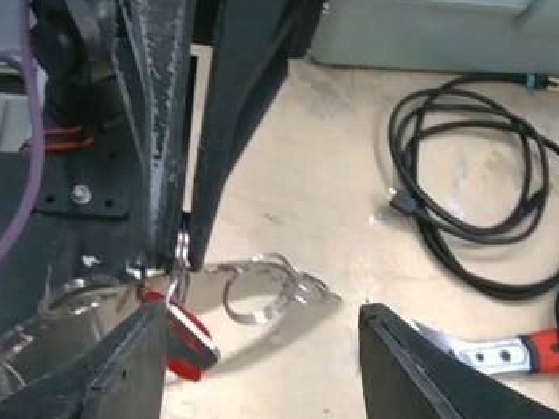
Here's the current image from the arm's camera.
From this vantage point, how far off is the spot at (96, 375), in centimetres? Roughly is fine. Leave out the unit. 10
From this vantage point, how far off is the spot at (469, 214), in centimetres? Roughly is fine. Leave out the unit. 57
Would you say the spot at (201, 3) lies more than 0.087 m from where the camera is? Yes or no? yes
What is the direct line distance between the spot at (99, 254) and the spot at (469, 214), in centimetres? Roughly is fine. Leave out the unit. 30
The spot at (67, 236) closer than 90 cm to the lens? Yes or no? yes
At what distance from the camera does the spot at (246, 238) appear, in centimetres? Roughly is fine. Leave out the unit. 52
